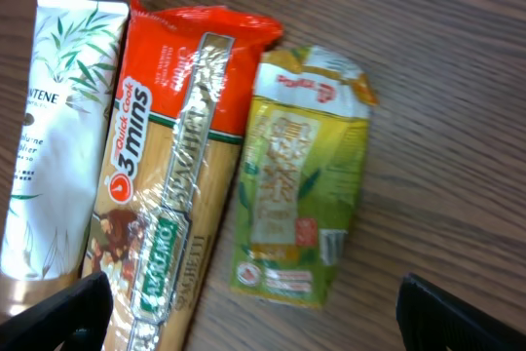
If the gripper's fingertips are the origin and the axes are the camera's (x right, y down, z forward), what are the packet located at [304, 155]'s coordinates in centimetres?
(2.6, -4.4, 6.4)

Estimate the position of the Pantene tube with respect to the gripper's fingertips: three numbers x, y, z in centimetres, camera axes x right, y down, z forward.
(-10.4, -12.4, 9.3)

